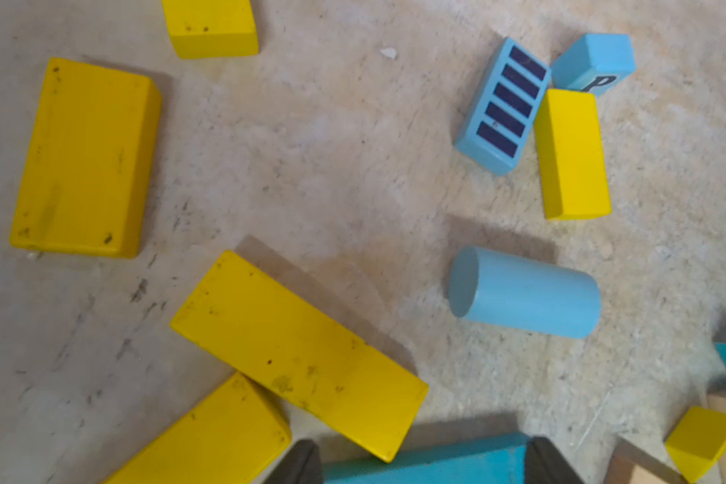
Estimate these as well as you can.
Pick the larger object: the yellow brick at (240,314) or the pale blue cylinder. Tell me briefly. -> The yellow brick, by longest dimension.
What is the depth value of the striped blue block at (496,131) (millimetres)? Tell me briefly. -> Maybe 178 mm.
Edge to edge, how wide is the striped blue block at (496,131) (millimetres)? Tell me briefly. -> Something like 30 mm.
